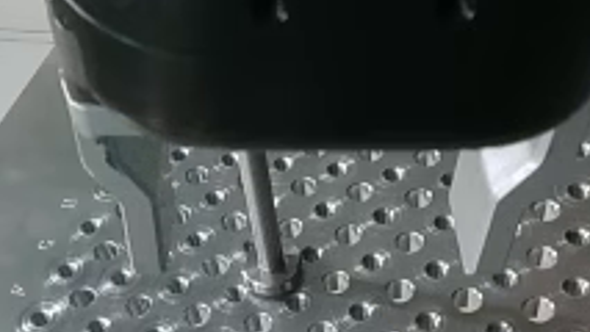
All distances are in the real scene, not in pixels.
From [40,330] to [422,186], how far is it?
0.135 metres

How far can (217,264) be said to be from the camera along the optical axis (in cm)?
27.4

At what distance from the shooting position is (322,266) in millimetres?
269

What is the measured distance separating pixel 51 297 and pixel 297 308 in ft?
0.269

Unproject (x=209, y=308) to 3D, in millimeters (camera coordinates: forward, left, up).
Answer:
(261, 27, -45)

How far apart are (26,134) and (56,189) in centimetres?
3.8

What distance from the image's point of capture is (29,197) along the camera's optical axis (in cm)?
30.7

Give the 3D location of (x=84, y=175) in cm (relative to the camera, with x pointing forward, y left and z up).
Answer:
(31.2, 7.9, -0.4)

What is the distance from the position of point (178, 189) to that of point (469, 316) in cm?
11.3

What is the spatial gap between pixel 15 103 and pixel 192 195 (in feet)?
0.334

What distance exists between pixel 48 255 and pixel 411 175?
0.421 ft

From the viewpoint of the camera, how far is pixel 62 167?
0.317 meters

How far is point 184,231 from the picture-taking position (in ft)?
0.939

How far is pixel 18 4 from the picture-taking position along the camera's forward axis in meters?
1.583

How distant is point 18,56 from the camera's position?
159.8 centimetres

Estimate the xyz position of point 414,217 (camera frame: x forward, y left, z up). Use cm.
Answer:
(28.0, -3.9, -1.7)

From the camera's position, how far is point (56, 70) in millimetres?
363

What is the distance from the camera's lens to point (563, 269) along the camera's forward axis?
25.8cm
